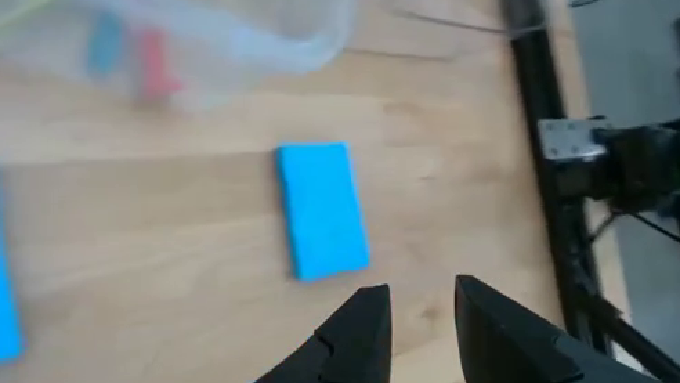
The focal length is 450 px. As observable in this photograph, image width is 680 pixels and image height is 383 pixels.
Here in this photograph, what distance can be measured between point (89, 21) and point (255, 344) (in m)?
0.236

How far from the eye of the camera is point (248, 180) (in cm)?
34.0

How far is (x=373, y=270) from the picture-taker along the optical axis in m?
0.388

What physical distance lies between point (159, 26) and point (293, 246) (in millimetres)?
195

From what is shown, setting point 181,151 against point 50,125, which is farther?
point 181,151

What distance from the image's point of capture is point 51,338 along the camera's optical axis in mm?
261

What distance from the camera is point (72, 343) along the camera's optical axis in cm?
26.5

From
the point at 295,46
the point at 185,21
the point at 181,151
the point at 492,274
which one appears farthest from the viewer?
the point at 492,274

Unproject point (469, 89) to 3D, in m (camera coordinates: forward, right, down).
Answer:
(0.497, 0.146, -0.114)

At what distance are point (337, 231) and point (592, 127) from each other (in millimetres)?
431

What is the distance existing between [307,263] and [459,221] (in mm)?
191

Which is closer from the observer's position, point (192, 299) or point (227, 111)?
point (192, 299)

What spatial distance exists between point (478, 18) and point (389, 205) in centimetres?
27.3

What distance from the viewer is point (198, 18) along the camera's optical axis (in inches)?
7.22

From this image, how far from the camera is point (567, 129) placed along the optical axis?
1.824 feet

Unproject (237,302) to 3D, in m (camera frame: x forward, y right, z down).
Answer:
(0.320, -0.072, 0.078)

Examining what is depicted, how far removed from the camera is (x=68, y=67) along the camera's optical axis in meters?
0.289

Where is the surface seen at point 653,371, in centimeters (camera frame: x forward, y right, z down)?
(45.6, 34.7, 19.9)

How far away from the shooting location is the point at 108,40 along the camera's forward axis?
0.294 metres

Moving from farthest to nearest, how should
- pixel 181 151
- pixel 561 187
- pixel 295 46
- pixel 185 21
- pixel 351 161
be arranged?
pixel 561 187
pixel 351 161
pixel 181 151
pixel 295 46
pixel 185 21

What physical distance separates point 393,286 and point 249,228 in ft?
0.467

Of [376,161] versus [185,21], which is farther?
[376,161]

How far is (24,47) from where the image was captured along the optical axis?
279 mm
